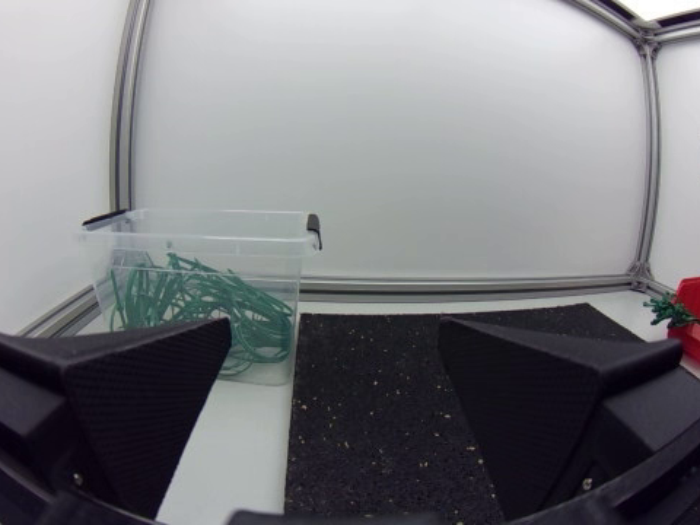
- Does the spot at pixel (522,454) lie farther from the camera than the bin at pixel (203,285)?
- No
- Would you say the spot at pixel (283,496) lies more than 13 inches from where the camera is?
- No
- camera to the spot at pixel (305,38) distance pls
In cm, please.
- 51.4 centimeters
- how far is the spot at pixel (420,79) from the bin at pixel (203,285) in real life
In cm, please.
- 53.4 centimeters
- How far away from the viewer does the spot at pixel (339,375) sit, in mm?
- 367 millimeters
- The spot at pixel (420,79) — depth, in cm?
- 55.8 centimeters
